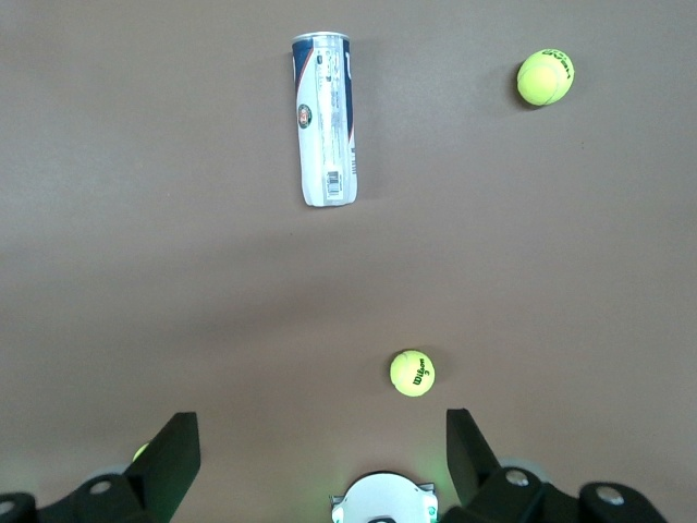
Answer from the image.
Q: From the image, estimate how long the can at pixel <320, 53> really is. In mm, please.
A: roughly 213 millimeters
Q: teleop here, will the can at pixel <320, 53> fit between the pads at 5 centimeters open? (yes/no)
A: no
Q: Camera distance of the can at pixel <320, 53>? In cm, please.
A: roughly 51.7 centimeters
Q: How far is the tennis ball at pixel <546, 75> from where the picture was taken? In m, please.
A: roughly 0.527 meters
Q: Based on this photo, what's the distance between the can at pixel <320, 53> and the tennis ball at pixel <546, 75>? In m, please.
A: roughly 0.284 meters
